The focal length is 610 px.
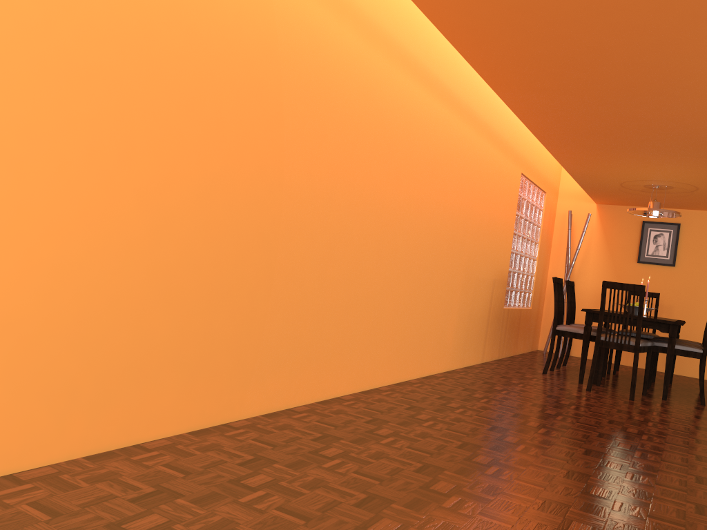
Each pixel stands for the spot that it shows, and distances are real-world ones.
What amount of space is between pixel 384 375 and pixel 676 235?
440cm

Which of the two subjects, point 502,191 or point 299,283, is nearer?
point 299,283

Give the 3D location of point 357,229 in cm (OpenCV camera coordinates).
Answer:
(2, -18, 306)

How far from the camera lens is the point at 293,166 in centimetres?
254

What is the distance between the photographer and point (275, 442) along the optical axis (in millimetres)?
2196

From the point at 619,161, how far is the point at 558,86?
1754mm

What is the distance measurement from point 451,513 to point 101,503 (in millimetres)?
935

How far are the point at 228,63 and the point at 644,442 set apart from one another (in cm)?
256

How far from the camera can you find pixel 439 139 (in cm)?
384

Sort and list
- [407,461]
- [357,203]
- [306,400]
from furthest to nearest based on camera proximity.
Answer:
[357,203], [306,400], [407,461]

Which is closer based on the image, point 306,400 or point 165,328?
point 165,328

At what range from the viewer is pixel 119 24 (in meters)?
1.74

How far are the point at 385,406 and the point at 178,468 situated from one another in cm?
138

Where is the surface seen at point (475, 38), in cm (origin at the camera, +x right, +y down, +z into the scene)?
(53, -98, 266)

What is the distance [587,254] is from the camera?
6828 mm

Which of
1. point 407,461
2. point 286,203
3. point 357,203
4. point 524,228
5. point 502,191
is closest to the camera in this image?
point 407,461

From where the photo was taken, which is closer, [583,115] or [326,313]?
[326,313]

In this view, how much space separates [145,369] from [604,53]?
2.25 meters

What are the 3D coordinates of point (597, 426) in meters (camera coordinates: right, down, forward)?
(1.27, 0.85, 3.20)

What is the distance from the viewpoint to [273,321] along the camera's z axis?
2542mm

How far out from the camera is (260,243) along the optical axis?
7.90 ft

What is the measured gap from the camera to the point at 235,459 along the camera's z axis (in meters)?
1.95

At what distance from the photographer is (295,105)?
251cm
